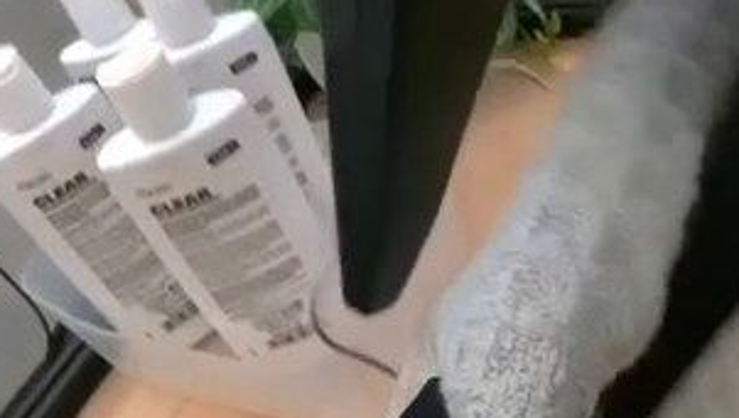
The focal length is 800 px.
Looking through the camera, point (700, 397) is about 10.5 centimetres away.
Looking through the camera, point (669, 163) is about 9.5 centimetres away.
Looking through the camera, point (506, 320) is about 8.8 centimetres away.
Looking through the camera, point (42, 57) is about 317.1 centimetres away.
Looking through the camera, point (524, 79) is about 53.4 centimetres away.
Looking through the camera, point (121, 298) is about 41.2 centimetres away.
